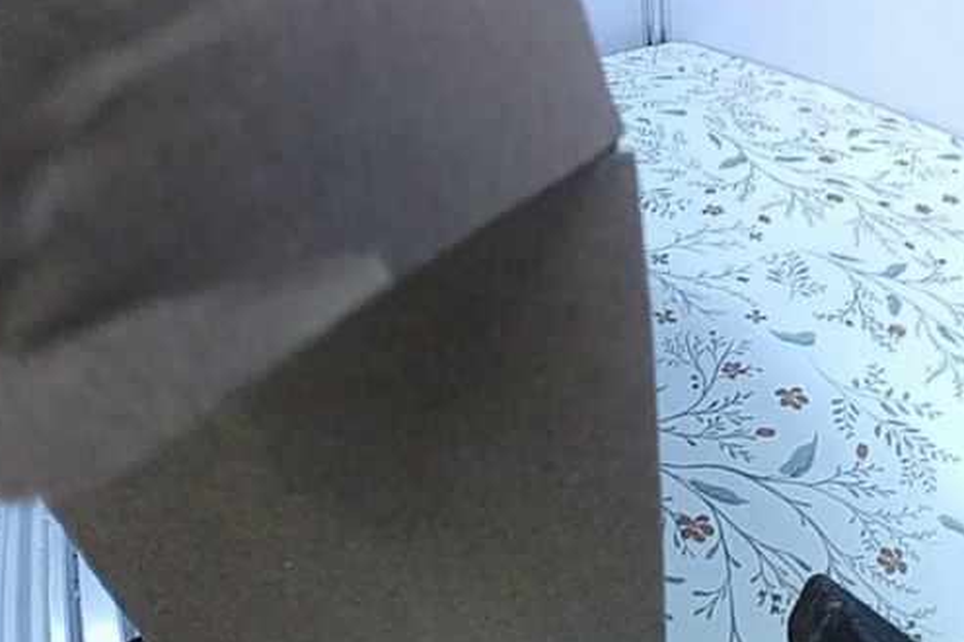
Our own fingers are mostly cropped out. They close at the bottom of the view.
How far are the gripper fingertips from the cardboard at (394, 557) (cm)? 4.2
